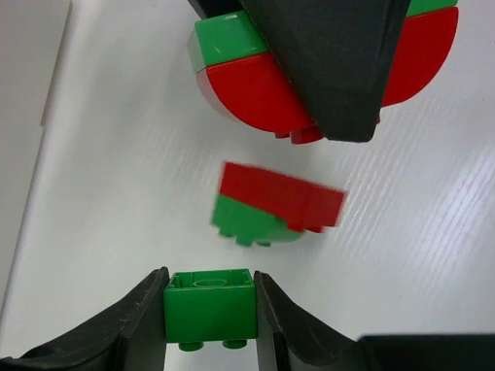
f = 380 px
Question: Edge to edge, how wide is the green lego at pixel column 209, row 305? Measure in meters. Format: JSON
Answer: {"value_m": 0.030}

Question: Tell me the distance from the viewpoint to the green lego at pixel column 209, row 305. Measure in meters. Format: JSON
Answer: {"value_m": 0.125}

